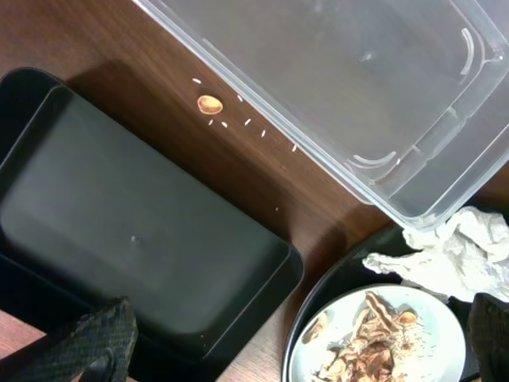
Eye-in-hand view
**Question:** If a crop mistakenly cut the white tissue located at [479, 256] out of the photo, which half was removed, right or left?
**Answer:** right

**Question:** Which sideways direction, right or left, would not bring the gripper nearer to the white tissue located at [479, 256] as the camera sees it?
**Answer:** left

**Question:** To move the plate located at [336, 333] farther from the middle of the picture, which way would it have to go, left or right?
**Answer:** right

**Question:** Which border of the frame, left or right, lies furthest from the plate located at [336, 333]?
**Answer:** left

